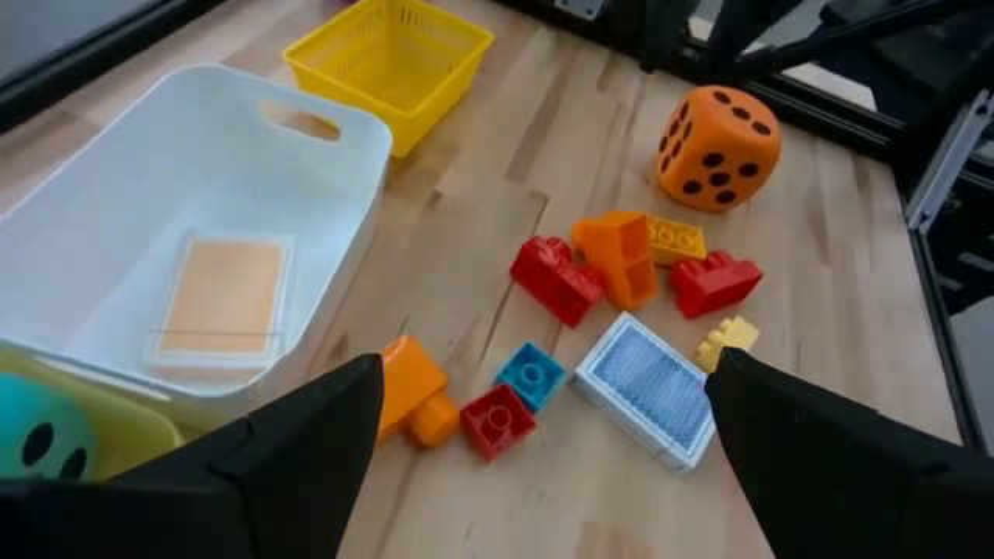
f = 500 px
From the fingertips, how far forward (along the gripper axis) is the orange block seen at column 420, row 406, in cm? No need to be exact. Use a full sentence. The along-axis distance from the fingertips to the orange block seen at column 420, row 406 works out to 14cm.
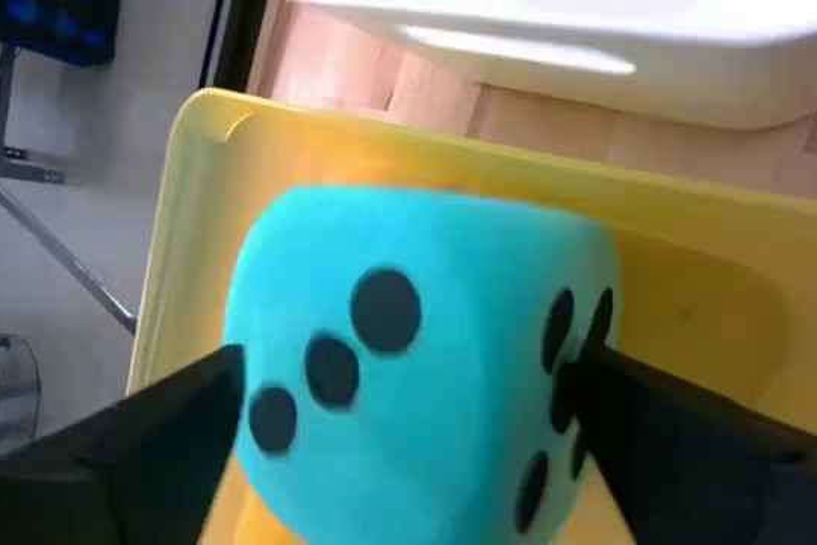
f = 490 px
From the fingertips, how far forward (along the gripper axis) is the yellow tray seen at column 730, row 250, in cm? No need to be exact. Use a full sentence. The along-axis distance from the fingertips to the yellow tray seen at column 730, row 250 works out to 3cm.
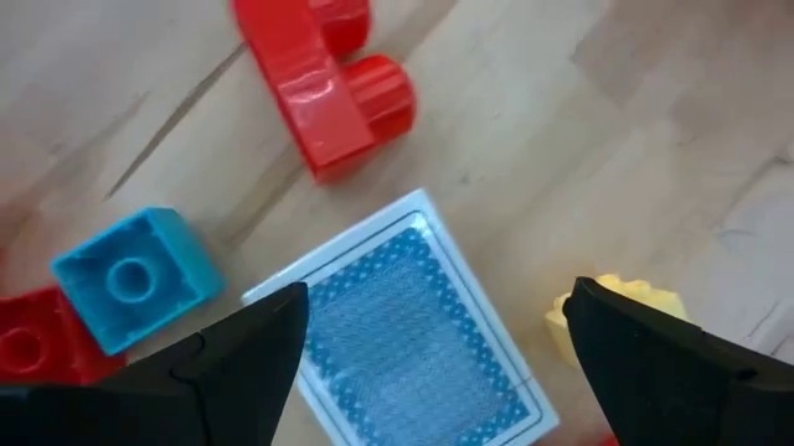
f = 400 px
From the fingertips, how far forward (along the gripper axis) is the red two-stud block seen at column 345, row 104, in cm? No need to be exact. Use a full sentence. The along-axis distance from the fingertips to the red two-stud block seen at column 345, row 104 works out to 2cm.
